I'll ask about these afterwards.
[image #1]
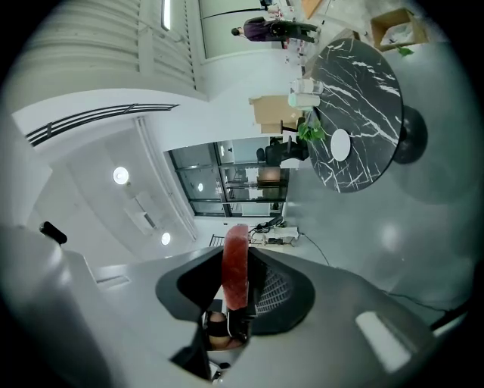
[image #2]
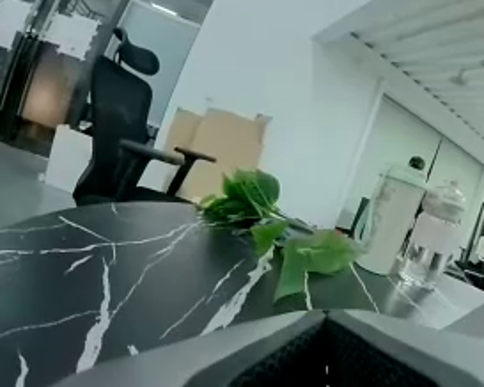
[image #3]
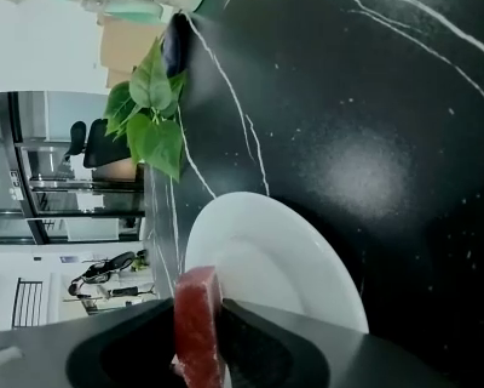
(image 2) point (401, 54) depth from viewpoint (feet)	8.9
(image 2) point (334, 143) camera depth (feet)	10.8
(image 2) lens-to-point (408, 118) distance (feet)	11.7
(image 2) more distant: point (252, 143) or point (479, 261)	point (479, 261)
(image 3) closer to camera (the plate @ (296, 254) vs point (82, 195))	plate @ (296, 254)
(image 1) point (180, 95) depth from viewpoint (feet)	5.3
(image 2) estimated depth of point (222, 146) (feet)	9.6
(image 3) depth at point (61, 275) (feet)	10.8
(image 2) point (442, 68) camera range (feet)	8.2
